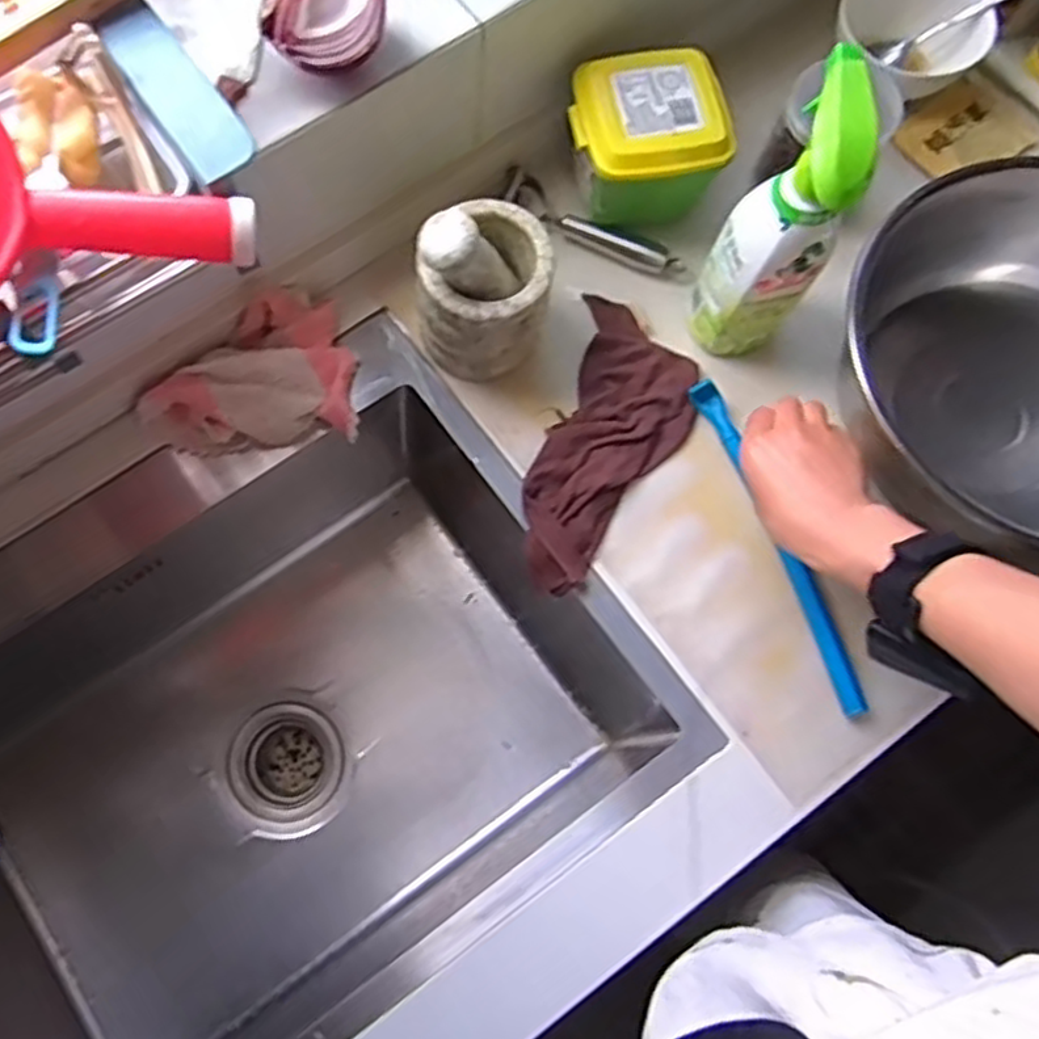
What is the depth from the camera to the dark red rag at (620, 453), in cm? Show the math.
Edges: (637, 319), (550, 592)
True size across the line of sight ≈ 23.4 cm
Apparent size = √((637 − 550)² + (592 − 319)²) = 287 px
Focal length ≈ 840 px
Distance = focal length × true size ÷ apparent size = 840 × 23.4 ÷ 287 = 68.5 cm
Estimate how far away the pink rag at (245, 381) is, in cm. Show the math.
Edges: (136, 409), (354, 409)
True size across the line of sight ≈ 18.0 cm
Apparent size = 354 − 136 = 218 px
Distance = focal length × true size ÷ apparent size = 840 × 18.0 ÷ 218 = 69.4 cm
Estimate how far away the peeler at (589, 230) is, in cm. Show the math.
Edges: (504, 181), (676, 277)
True size across the line of sight ≈ 17.6 cm
Apparent size = √((676 − 504)² + (277 − 181)²) = 197 px
Distance = focal length × true size ÷ apparent size = 840 × 17.6 ÷ 197 = 75.0 cm
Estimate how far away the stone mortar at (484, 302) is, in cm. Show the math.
Edges: (484, 198), (484, 382)
True size across the line of sight ≈ 14.6 cm
Apparent size = 382 − 198 = 184 px
Distance = focal length × true size ÷ apparent size = 840 × 14.6 ÷ 184 = 66.7 cm
